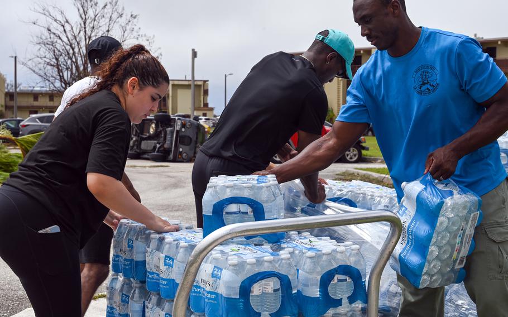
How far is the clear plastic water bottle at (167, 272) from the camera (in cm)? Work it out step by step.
Opposite edges: (170, 237), (167, 300)
True size ≈ 31.8 cm
Size in pixels = √((170 − 167)² + (300 − 237)²) = 63 px
Focal length ≈ 560 px
Depth = focal length × true size ÷ size in pixels = 560 × 31.8 ÷ 63 = 282.7 cm
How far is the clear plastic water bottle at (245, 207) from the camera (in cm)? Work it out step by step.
Opposite edges: (244, 184), (247, 222)
True size ≈ 18.8 cm
Size in pixels = √((247 − 244)² + (222 − 184)²) = 38 px
Depth = focal length × true size ÷ size in pixels = 560 × 18.8 ÷ 38 = 277.1 cm
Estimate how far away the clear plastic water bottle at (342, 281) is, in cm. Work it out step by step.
Opposite edges: (340, 246), (342, 309)
True size ≈ 28.7 cm
Size in pixels = √((342 − 340)² + (309 − 246)²) = 63 px
Depth = focal length × true size ÷ size in pixels = 560 × 28.7 ÷ 63 = 255.1 cm
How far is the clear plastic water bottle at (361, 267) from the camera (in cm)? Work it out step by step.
Opposite edges: (356, 244), (359, 316)
True size ≈ 34.5 cm
Size in pixels = √((359 − 356)² + (316 − 244)²) = 72 px
Depth = focal length × true size ÷ size in pixels = 560 × 34.5 ÷ 72 = 268.3 cm
